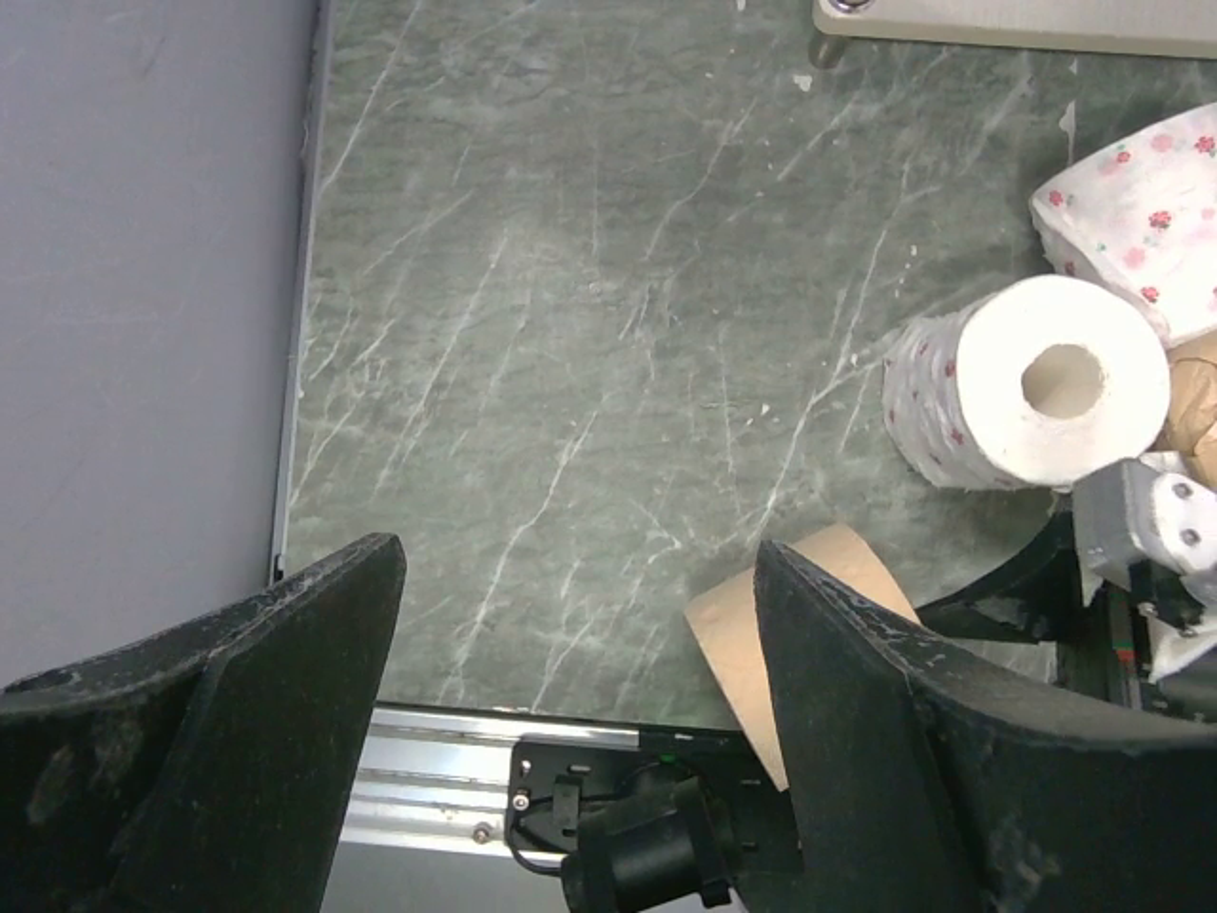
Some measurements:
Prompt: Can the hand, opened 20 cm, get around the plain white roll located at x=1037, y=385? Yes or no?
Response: yes

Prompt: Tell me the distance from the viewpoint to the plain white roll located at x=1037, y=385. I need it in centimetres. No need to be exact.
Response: I'd estimate 39 cm.

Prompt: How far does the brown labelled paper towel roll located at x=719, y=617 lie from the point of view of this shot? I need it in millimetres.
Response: Approximately 419 mm.

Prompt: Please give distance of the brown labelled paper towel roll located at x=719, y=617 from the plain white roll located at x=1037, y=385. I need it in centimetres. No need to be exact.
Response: They're about 21 cm apart.

